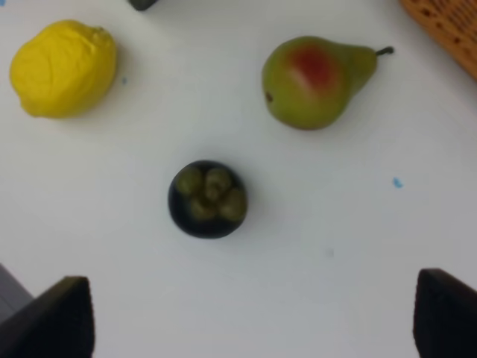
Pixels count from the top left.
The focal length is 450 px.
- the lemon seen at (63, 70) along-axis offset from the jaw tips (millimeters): 232
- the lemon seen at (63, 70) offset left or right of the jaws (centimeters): 12.9 left
